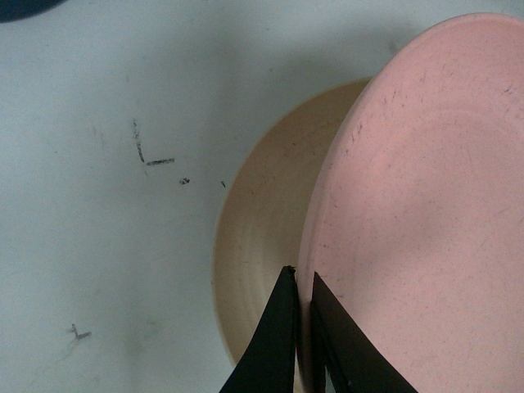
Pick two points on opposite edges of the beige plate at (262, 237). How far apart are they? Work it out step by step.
Actual span ≈ 14.9 cm
Opposite edges: (220, 332), (312, 97)
Span in pixels = √((312 − 220)² + (332 − 97)²) = 252 px
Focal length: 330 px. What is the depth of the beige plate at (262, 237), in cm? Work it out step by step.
Depth = focal length × actual span / span in pixels = 330 × 14.9 / 252 = 19.5 cm
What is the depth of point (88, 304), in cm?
18.4
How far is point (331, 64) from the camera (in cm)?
21.8
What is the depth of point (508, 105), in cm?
15.9
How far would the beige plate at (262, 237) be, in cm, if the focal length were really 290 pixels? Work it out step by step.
Depth = focal length × actual span / span in pixels = 290 × 14.9 / 252 = 17.1 cm
